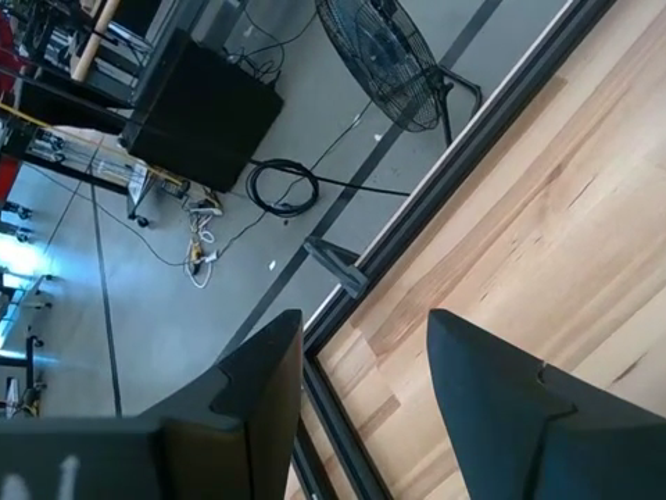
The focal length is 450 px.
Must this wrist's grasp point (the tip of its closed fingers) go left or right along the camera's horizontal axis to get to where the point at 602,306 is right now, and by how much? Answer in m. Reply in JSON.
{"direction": "right", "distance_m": 0.180}

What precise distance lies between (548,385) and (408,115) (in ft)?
4.910

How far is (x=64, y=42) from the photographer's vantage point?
7.274ft

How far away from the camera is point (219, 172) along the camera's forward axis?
92.96 inches

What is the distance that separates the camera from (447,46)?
1679mm

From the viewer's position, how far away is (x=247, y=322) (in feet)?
6.740

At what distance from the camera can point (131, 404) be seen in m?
2.629

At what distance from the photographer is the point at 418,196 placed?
1.428ft

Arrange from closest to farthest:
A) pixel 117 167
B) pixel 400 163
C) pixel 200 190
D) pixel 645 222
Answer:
1. pixel 645 222
2. pixel 400 163
3. pixel 200 190
4. pixel 117 167

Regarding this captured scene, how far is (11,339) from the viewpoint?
14.243ft

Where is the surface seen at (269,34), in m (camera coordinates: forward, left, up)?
(2.625, 0.370, 1.262)

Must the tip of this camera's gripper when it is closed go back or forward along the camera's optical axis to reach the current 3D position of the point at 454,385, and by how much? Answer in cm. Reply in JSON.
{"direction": "back", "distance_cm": 2.2}

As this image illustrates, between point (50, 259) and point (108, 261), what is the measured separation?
176.6 centimetres

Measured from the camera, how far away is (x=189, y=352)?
2335 mm

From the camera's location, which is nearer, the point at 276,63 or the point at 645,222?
the point at 645,222

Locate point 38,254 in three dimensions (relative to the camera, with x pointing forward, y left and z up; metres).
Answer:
(4.706, 3.141, -0.052)

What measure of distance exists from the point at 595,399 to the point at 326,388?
1.374 feet

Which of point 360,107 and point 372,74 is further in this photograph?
point 360,107

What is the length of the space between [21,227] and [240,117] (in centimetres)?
353.3

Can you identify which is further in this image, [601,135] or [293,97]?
[293,97]

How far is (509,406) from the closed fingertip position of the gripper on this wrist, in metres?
0.046

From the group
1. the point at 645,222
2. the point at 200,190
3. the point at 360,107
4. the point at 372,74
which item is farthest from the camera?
the point at 200,190

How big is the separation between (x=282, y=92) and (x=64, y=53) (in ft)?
3.630

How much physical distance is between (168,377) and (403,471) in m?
2.296

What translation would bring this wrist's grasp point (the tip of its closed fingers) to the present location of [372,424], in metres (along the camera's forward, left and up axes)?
(0.307, -0.028, -0.142)

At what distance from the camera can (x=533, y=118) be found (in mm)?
393

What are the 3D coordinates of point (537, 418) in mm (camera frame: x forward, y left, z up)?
(60, -28, -23)
